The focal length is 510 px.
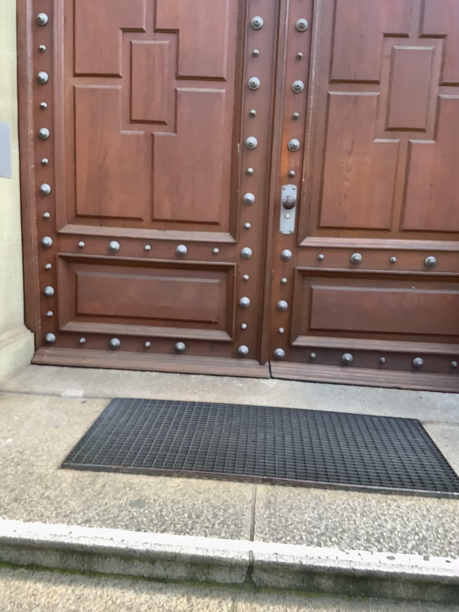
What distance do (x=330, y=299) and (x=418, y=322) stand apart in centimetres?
53

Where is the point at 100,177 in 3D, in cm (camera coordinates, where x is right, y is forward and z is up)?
(-75, 299, 71)

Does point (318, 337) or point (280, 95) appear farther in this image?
point (318, 337)

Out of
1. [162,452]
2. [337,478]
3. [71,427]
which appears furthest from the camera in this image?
[71,427]

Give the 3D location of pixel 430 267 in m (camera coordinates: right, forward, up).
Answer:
(1.15, 2.94, 0.18)

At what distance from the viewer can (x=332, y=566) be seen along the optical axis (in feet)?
5.21

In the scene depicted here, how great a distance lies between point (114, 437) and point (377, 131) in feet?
6.91

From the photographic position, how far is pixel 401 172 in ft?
9.43

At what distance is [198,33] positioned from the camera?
2.82 meters

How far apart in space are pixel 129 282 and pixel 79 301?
339mm

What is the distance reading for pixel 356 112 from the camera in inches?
112

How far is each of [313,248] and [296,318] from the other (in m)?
0.42

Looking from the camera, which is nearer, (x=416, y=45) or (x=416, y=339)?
(x=416, y=45)

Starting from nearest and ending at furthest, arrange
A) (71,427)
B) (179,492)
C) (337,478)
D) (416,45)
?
(179,492) → (337,478) → (71,427) → (416,45)

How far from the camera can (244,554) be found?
1.60m

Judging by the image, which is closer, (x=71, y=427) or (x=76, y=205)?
(x=71, y=427)

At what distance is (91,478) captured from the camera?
1.91m

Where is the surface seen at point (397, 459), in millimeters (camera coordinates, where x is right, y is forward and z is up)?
(695, 2127, -660)

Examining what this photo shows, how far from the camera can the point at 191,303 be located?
3104 millimetres

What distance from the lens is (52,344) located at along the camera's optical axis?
127 inches

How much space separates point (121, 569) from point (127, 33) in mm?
2628

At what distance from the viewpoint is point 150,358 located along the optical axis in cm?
312

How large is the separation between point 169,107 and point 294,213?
919mm
